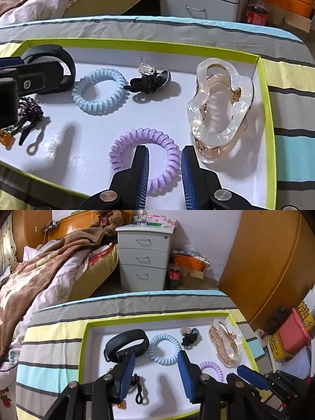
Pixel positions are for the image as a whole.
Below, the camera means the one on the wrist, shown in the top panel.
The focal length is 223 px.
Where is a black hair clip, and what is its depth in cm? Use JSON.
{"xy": [150, 79], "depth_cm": 20.3}
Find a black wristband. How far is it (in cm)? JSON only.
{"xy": [70, 62], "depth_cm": 19.9}
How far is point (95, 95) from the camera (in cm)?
21.4
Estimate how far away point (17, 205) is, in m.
0.141
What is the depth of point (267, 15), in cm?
89.3
